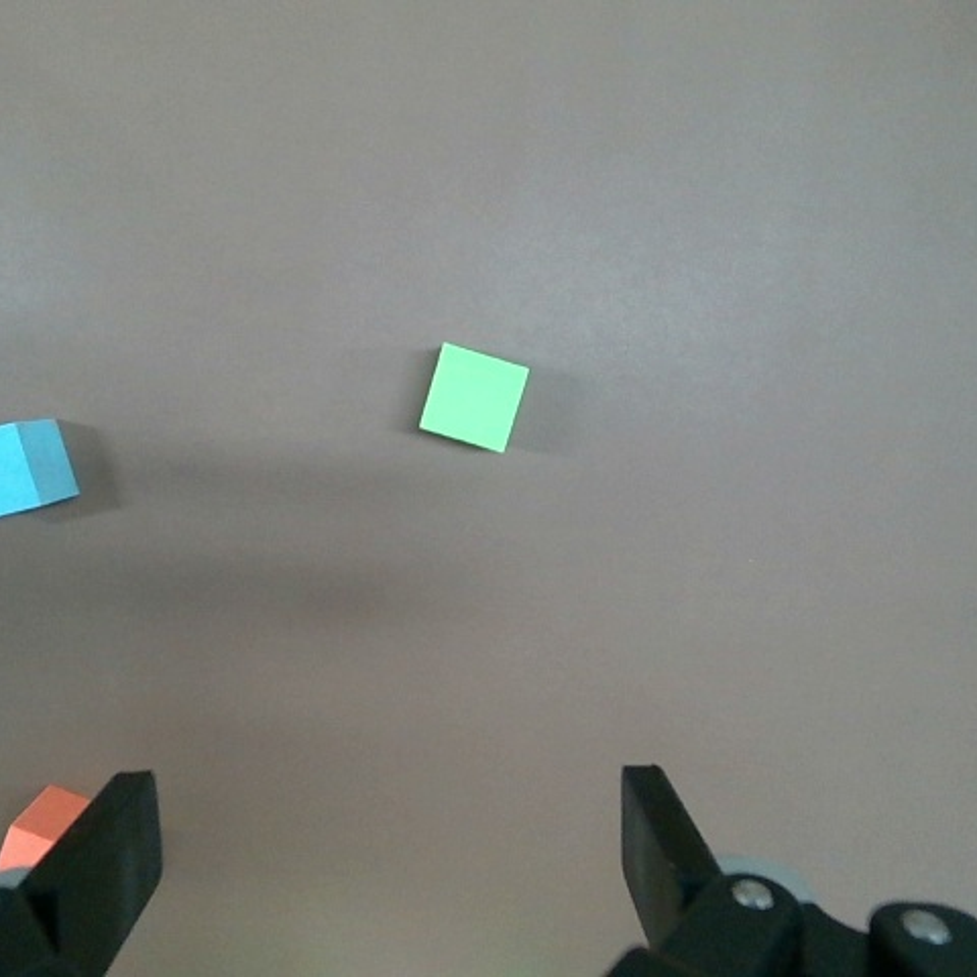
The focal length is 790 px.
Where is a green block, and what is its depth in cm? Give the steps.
Position in the image: (475, 395)
Edges: (429, 385), (517, 411)
Size in pixels = √((517 − 429)² + (411 − 385)²) = 92 px
Real size ≈ 6.2 cm
Distance from the camera = focal length × real size ÷ size in pixels = 790 × 6.2 ÷ 92 = 53.2 cm
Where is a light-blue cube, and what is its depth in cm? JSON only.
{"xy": [11, 467], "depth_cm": 54.9}
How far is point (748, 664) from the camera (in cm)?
61.3
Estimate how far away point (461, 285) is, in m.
0.576
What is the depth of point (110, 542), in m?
0.618
